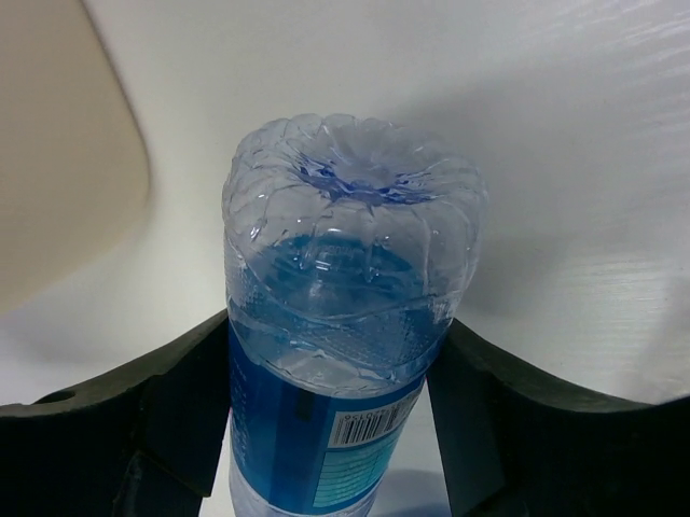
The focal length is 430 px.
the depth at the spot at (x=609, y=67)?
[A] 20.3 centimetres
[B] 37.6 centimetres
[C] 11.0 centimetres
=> C
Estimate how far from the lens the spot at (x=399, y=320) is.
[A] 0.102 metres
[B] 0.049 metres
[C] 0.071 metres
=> A
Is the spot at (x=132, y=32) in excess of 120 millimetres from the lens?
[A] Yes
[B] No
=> A
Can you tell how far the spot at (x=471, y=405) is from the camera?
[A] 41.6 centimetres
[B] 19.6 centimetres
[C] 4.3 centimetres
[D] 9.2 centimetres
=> D
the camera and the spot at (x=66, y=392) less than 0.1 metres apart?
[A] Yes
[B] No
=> A
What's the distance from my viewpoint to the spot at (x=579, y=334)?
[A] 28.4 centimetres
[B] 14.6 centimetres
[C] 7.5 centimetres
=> B
